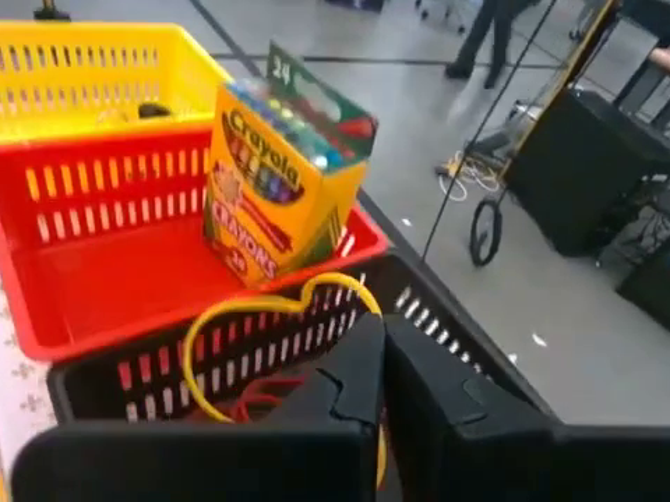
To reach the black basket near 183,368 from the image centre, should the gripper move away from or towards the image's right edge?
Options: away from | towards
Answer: away from
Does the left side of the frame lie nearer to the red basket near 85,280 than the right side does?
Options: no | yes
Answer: yes
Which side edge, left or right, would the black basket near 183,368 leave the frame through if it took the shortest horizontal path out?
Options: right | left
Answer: left
